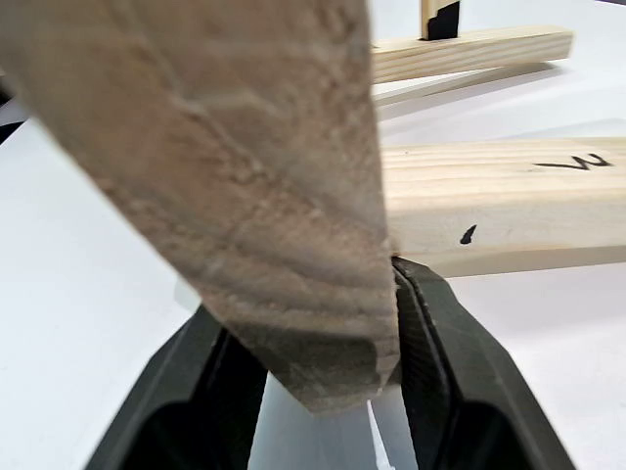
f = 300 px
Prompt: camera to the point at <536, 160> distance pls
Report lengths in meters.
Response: It's about 0.094 meters away.

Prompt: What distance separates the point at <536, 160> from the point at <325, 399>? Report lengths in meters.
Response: approx 0.096 meters

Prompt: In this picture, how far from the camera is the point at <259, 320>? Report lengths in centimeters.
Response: It's roughly 6.0 centimeters from the lens.

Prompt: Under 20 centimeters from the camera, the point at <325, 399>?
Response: yep

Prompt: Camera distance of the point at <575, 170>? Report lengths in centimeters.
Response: Roughly 8.9 centimeters from the viewpoint.

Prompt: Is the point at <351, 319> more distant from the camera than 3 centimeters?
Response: yep

